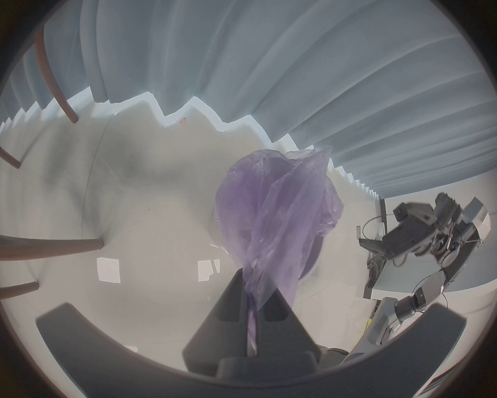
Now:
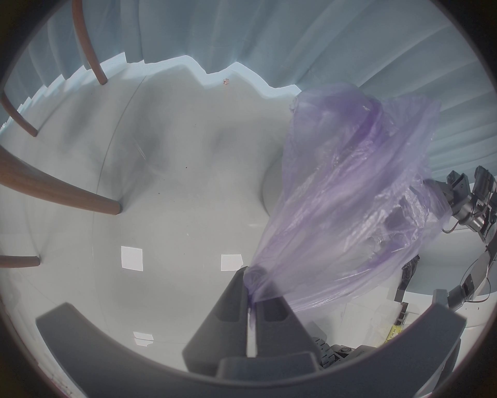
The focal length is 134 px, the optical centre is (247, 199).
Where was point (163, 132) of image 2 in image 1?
[129, 176]
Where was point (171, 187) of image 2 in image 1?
[139, 224]
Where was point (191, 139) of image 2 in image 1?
[152, 182]
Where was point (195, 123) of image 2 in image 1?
[155, 167]
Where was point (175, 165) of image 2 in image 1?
[141, 205]
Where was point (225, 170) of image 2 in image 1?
[180, 207]
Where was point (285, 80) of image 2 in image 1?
[238, 115]
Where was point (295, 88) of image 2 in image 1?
[250, 118]
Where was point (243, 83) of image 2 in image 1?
[200, 118]
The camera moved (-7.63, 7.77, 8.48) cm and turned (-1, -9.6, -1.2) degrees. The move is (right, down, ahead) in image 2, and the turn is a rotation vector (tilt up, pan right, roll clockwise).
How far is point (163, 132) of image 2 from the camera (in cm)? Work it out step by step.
Same point in image 1: (129, 176)
Lens distortion: too large to triangulate
Estimated depth ≈ 25.3 cm
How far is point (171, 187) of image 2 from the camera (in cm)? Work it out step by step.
Same point in image 1: (139, 224)
Lens distortion: too large to triangulate
Estimated depth ≈ 24.9 cm
